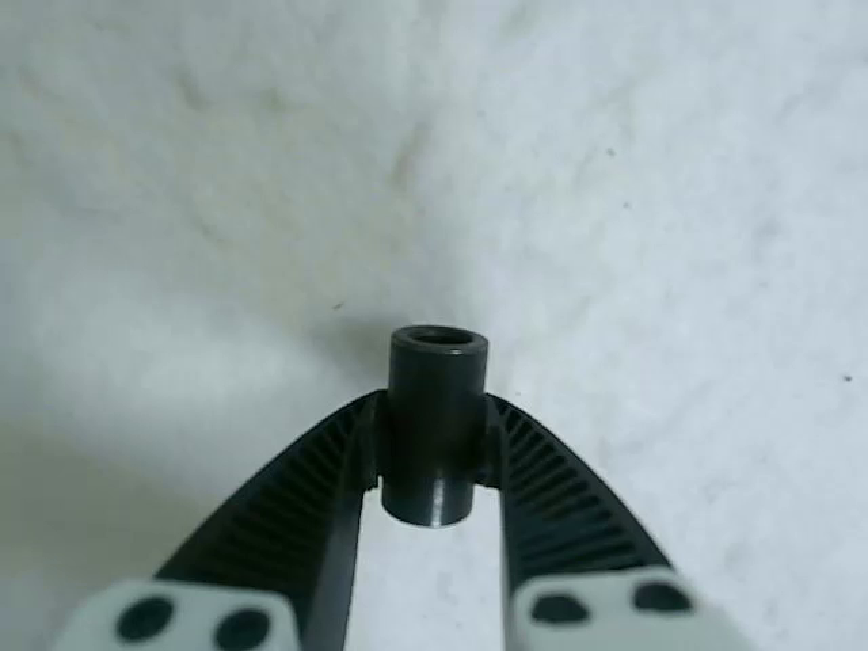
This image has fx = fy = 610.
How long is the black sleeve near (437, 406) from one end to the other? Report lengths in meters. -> I'd say 0.04 meters.
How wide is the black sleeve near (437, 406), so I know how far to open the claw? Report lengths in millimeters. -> Probably around 22 millimeters.
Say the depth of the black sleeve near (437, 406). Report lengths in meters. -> The camera is 0.12 meters from the black sleeve near (437, 406).
